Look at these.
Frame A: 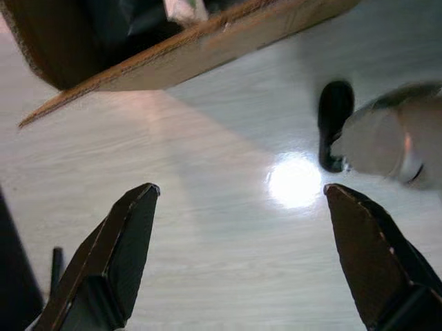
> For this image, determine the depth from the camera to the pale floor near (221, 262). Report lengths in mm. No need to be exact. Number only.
717
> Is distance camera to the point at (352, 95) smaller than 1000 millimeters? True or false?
True.
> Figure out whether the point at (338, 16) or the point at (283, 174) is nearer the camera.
point at (338, 16)
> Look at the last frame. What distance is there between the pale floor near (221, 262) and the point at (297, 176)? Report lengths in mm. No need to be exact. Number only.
295
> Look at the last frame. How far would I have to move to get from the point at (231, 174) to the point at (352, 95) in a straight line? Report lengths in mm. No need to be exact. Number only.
300
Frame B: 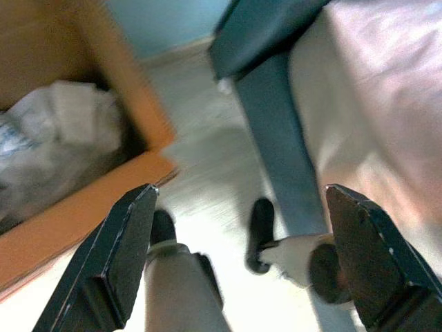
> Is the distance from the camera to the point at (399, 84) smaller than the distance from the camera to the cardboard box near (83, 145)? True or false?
True.
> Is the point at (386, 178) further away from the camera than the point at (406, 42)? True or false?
True.
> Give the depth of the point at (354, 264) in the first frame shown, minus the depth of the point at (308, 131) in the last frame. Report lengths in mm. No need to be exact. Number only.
-467
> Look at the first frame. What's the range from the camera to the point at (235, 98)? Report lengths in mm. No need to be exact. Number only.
604
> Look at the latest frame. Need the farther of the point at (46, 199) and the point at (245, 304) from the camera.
point at (245, 304)
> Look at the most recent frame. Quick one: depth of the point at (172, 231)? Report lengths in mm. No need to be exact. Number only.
564
